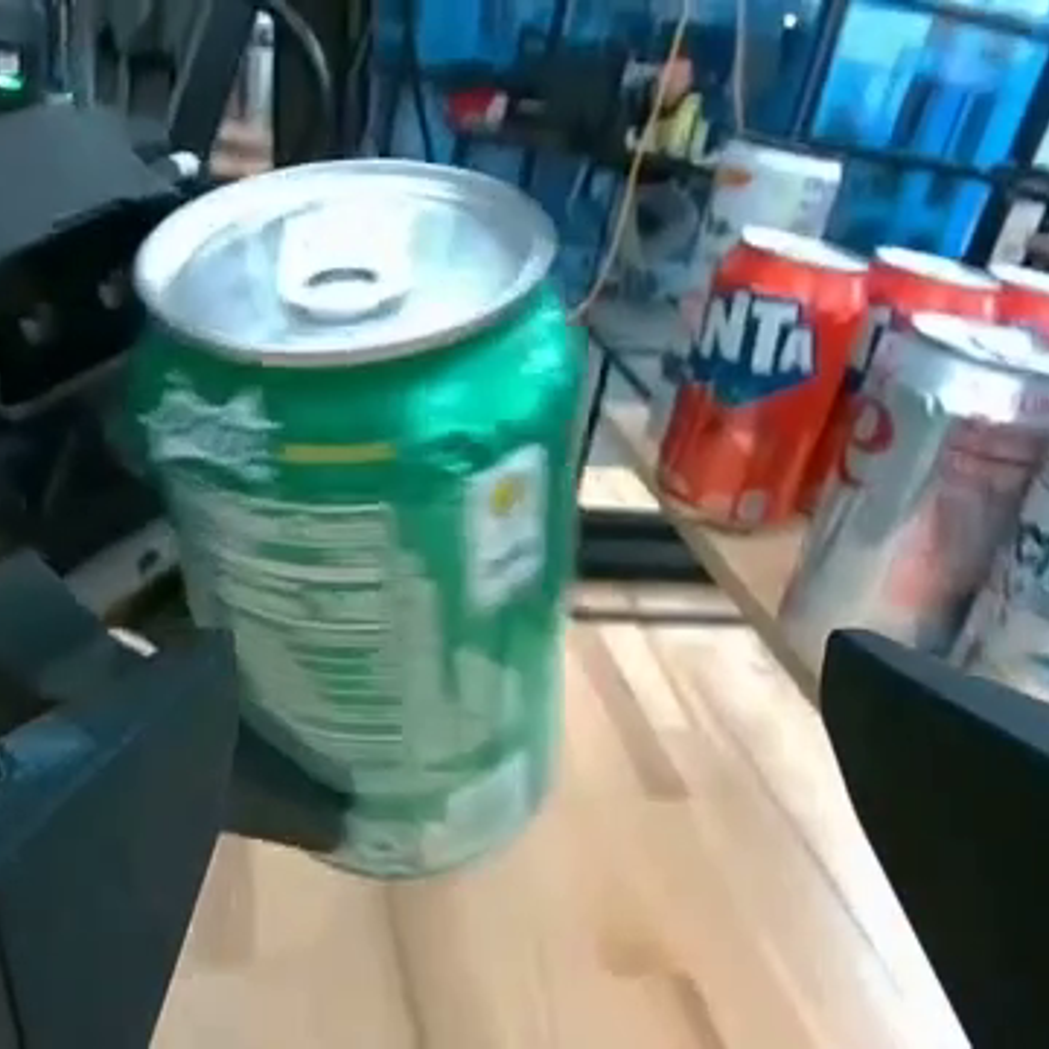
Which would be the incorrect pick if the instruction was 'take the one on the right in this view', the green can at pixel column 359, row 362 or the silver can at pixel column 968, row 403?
The green can

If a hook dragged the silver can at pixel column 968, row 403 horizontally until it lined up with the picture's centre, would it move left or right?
Left

